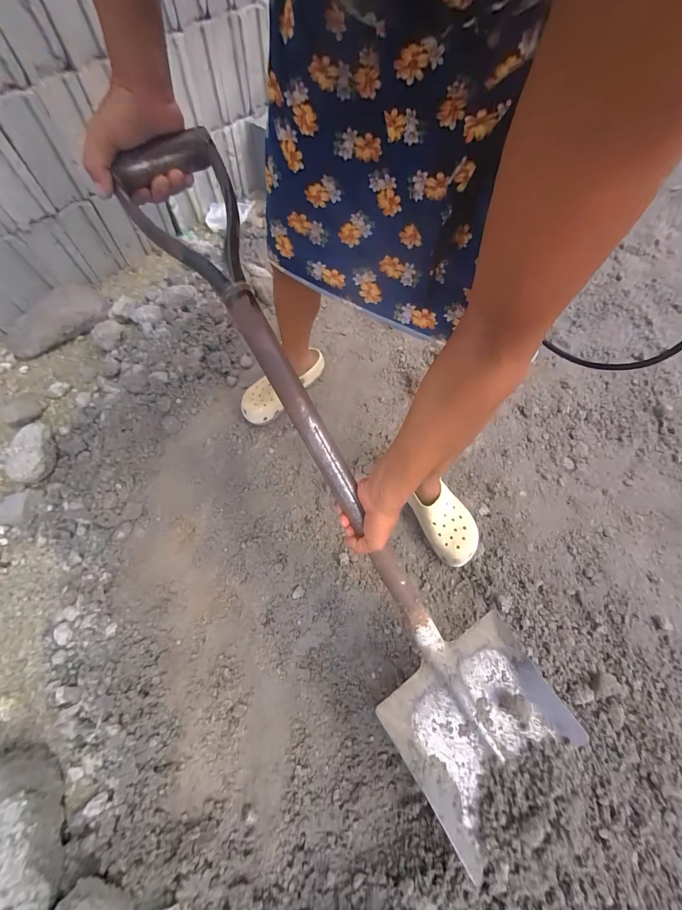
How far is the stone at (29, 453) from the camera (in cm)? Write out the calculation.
Edges: (30, 423), (30, 485)
Actual span ≈ 13.8 cm
Span in pixels = 485 - 423 = 62 px
Focal length ≈ 340 px
Distance = focal length * actual span / span in pixels = 340 * 13.8 / 62 = 75.7 cm
